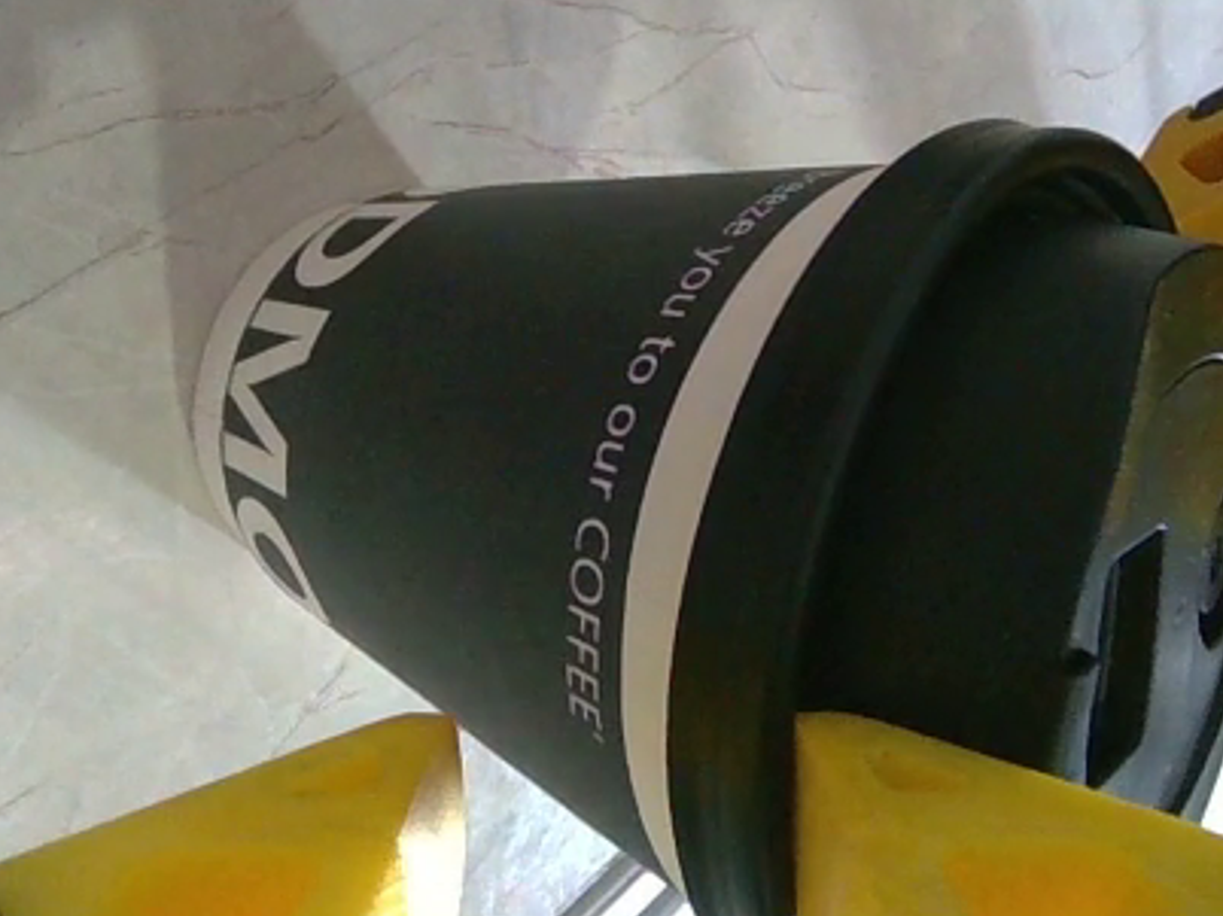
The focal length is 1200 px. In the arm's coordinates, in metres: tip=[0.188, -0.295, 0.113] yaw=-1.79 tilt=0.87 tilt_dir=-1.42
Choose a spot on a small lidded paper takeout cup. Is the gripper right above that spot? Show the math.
Small lidded paper takeout cup: pixel (503, 473)
Spot straight below the gripper: (619, 778)
Offset right in the picture ≈ 0.009 m (measured parallel to the ground, though from here the point appears left of the landing spot)
Offset up in the picture ≈ 0.018 m
Picture right, in the arm's axes = (cos(yaw), sin(yaw)) = (cos(-1.79), sin(-1.79)) = (-0.217, -0.976)
Picture up, in the arm's axes = (-sin(yaw), cos(yaw)) = (0.976, -0.217)
Move = offset right × picture right + offset up × picture up = 0.009 × (-0.217, -0.976) + 0.018 × (0.976, -0.217) = (0.016, -0.013) m
New position = tip + move = (0.188, -0.295) + (0.016, -0.013) = (0.204, -0.308) m
Length of the move = √(0.016² + (-0.013)²) = 0.021 m
Lined up (within 0.02 m)? 0.021 ≥ 0.02, so no
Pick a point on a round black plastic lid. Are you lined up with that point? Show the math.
Round black plastic lid: pixel (1084, 509)
Spot straight below the gripper: (619, 778)
Offset right in the picture ≈ 0.022 m
Offset up in the picture ≈ 0.022 m
Picture right, in the arm's axes = (cos(yaw), sin(yaw)) = (cos(-1.79), sin(-1.79)) = (-0.217, -0.976)
Picture up, in the arm's axes = (-sin(yaw), cos(yaw)) = (0.976, -0.217)
Move = offset right × picture right + offset up × picture up = 0.022 × (-0.217, -0.976) + 0.022 × (0.976, -0.217) = (0.017, -0.026) m
New position = tip + move = (0.188, -0.295) + (0.017, -0.026) = (0.205, -0.321) m
Length of the move = √(0.017² + (-0.026)²) = 0.031 m
Lined up (within 0.02 m)? 0.031 ≥ 0.02, so no
